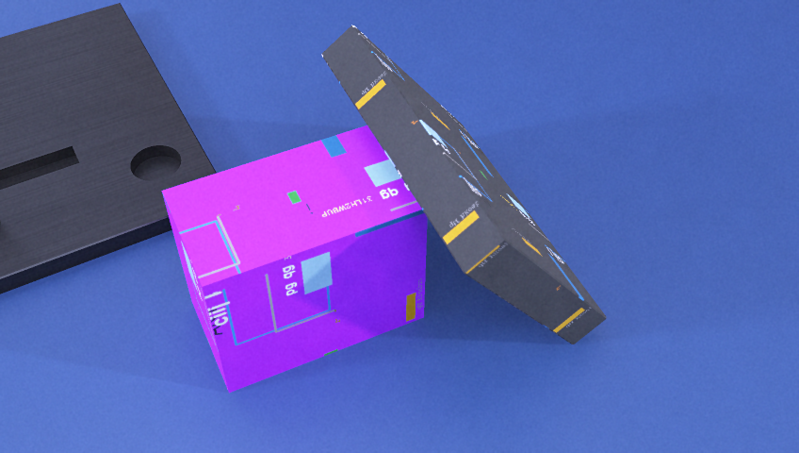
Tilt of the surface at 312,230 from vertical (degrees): 90
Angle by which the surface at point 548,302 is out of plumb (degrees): 0
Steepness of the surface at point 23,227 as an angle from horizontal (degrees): 0
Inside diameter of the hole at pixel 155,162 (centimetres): 2
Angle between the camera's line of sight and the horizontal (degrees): 49
